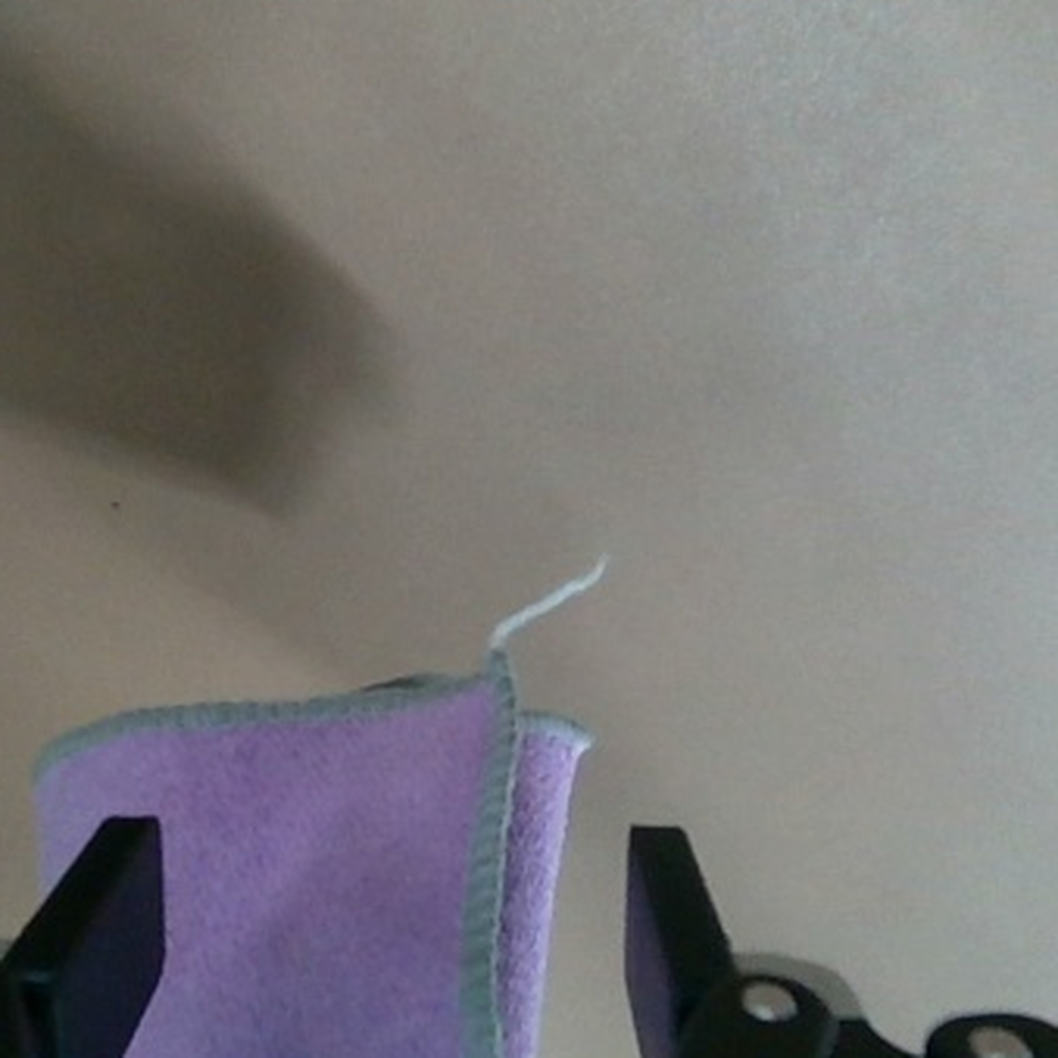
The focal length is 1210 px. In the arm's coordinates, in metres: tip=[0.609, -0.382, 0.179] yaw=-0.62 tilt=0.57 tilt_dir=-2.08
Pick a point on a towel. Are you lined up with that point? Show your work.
Towel: pixel (366, 841)
Where the gripper would land: (387, 778)
Gap right in the image ≈ -0.003 m
Gap up in the image ≈ -0.006 m
Image right, in the arm's axes = (cos(yaw), sin(yaw)) = (cos(-0.62), sin(-0.62)) = (0.814, -0.581)
Image up, in the arm's axes = (-sin(yaw), cos(yaw)) = (0.581, 0.814)
Move = gap right × image right + gap up × image up = -0.003 × (0.814, -0.581) + (-0.006) × (0.581, 0.814) = (-0.006, -0.003) m
Target = tip + move = (0.609, -0.382) + (-0.006, -0.003) = (0.603, -0.385) m
Length of the move = √((-0.006)² + (-0.003)²) = 0.007 m
Lined up (within 0.02 m)? 0.007 < 0.02, so yes
